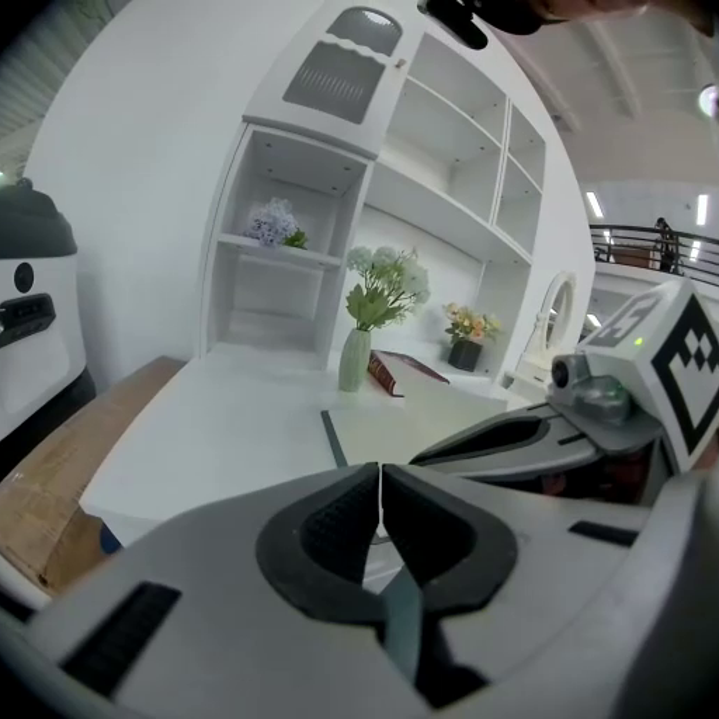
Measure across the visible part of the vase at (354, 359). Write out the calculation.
Actual size ≈ 12.1 cm
Opposite edges: (349, 390), (359, 331)
Apparent size = √((359 − 349)² + (390 − 331)²) = 60 px
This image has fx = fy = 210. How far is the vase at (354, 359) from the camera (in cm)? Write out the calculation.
Distance from the camera = focal length × actual size ÷ apparent size = 210 × 12.1 ÷ 60 = 42.4 cm
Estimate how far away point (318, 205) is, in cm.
55.9
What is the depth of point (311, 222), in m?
0.571
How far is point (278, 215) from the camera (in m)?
0.319
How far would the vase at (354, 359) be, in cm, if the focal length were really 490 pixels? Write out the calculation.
Distance from the camera = focal length × actual size ÷ apparent size = 490 × 12.1 ÷ 60 = 98.8 cm
